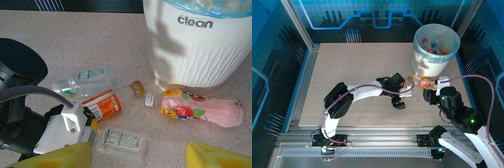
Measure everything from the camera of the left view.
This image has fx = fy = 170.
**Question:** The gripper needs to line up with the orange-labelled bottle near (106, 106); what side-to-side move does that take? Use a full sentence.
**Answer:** In the left-right direction, the orange-labelled bottle near (106, 106) is displaced from the claw by 68 millimeters to the left.

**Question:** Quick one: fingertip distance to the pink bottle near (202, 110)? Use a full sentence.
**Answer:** The distance separating the pink bottle near (202, 110) from the fingertips is 288 millimeters.

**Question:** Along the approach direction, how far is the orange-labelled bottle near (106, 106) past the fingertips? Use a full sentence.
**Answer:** Depth-wise, along the approach, the orange-labelled bottle near (106, 106) lies in front of the fingers by 243 millimeters.

